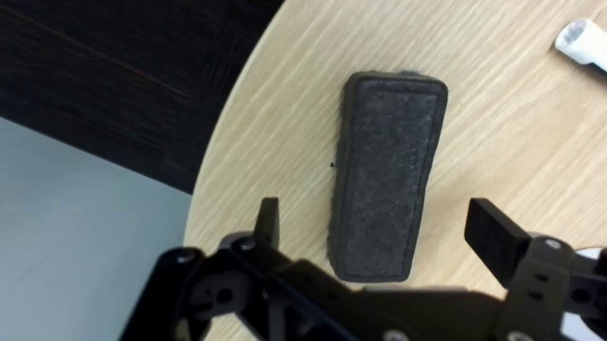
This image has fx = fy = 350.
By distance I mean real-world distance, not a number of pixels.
(1) What is the direct line distance between the spot at pixel (228, 273) and the spot at pixel (93, 327)?
Solution: ~19.0 inches
(2) Tell me how far into the scene the spot at pixel (228, 273) sits, measured from the camera.
Solution: ~4.4 inches
(3) Of the two, the spot at pixel (587, 123) and the spot at pixel (93, 327), which one is farther back?
Solution: the spot at pixel (93, 327)
(4) Please compare the spot at pixel (502, 280) and the spot at pixel (105, 300) and say which is nearer to the camera.
Solution: the spot at pixel (502, 280)
(5) What's the range from the camera to the spot at pixel (16, 173)?
Solution: ~26.6 inches
(6) Camera distance of the spot at pixel (21, 184)?
Solution: ~25.9 inches
